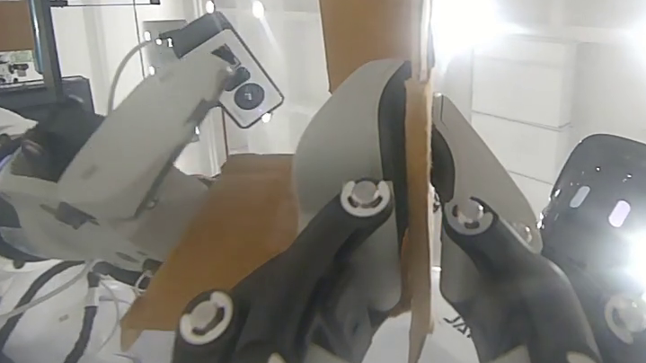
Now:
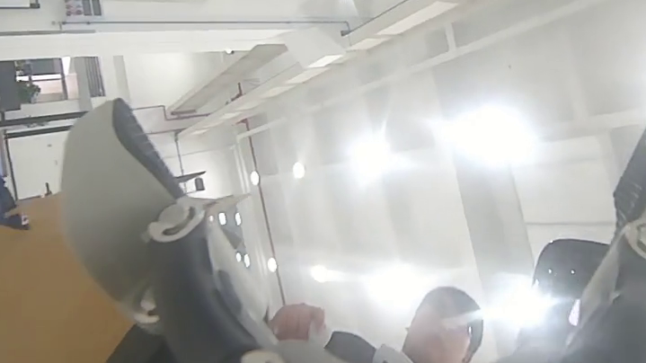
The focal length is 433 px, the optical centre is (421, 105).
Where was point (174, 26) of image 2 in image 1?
out of view
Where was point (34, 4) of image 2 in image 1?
out of view
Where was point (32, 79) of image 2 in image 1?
out of view
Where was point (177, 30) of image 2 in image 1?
out of view
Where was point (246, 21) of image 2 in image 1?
out of view
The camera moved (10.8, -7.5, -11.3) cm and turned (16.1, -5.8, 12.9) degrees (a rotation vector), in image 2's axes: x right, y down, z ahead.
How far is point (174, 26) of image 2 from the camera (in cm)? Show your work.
Same point in image 1: out of view, so can't triangulate
Depth by eye ≈ 548.5 cm
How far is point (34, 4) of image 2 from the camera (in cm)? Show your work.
Same point in image 1: out of view, so can't triangulate
Depth by eye ≈ 473.2 cm
